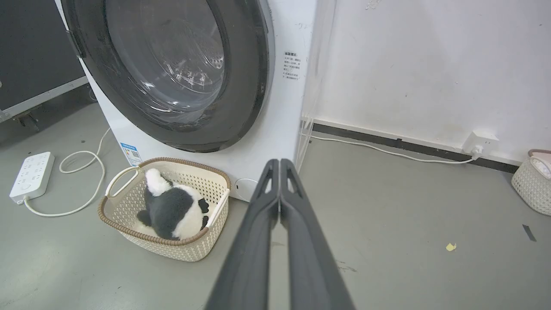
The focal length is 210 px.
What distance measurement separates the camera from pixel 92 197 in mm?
696

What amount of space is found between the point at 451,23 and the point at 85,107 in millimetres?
1770

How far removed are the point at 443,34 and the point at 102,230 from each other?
1.26 metres

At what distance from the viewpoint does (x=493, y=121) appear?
2.607 feet

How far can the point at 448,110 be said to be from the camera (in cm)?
82.6

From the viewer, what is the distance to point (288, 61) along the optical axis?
0.38 meters

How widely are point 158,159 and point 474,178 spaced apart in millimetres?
1204

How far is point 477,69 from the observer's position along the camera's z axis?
2.352ft

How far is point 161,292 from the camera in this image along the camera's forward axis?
50.1 centimetres

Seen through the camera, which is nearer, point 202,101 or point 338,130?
point 202,101

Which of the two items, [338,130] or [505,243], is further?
[338,130]

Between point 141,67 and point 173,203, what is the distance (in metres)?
0.36

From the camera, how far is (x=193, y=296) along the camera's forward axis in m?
0.50

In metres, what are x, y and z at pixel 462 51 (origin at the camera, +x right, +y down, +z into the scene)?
(0.646, -0.349, 0.702)

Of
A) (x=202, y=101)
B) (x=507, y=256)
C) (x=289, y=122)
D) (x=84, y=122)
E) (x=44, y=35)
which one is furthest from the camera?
(x=84, y=122)

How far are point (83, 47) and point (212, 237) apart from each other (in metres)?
0.54

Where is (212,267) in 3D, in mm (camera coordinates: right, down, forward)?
(-164, 304, 554)

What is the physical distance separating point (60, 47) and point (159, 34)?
926 mm

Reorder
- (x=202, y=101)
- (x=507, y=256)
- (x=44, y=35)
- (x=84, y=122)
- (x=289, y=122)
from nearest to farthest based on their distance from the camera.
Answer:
1. (x=289, y=122)
2. (x=202, y=101)
3. (x=507, y=256)
4. (x=44, y=35)
5. (x=84, y=122)

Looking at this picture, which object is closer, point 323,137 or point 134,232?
point 134,232

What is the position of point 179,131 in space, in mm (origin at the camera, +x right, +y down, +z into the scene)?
(-229, -52, 508)

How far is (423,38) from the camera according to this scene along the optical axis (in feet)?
2.35

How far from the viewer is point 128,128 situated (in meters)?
0.65
